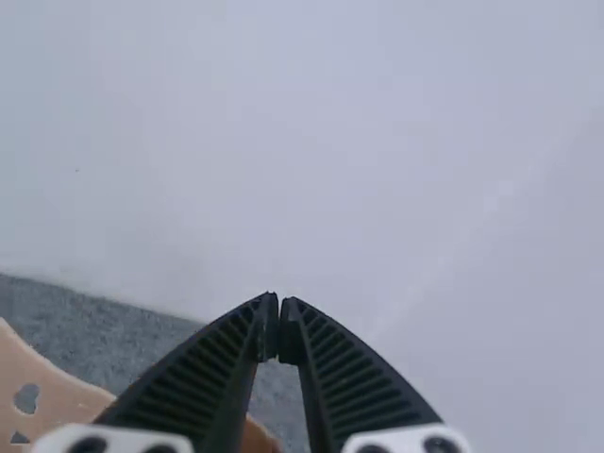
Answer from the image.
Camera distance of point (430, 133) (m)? 0.422 m
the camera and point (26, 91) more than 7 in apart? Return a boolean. True
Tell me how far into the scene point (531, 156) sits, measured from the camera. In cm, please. 46.6 cm
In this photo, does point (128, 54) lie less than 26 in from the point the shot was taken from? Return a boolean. True
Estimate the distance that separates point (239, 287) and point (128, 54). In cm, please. 24.4 cm
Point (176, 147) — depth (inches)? 14.1 in
